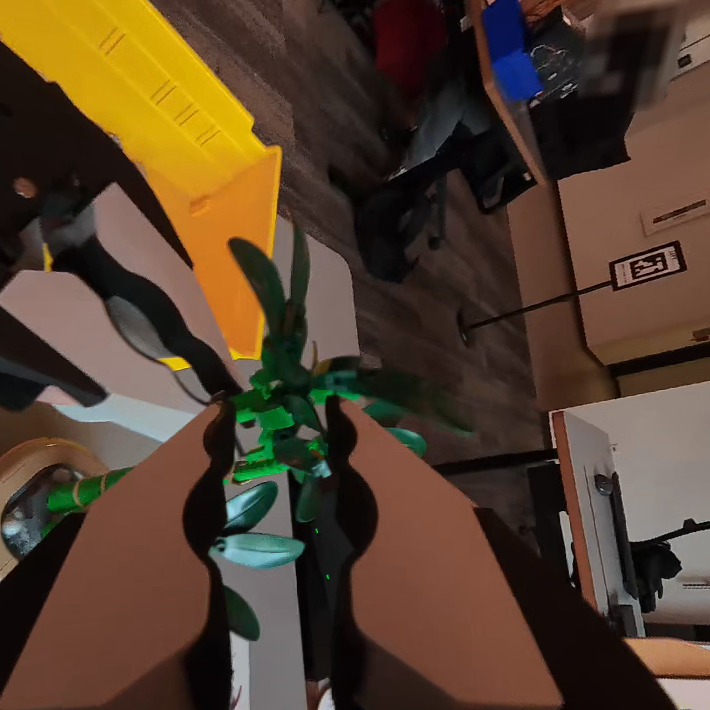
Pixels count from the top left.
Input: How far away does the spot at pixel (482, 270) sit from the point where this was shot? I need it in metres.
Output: 4.16m.
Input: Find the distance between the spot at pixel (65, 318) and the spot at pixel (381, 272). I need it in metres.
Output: 2.39m.
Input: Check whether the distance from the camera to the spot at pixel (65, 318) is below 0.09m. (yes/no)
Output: No.
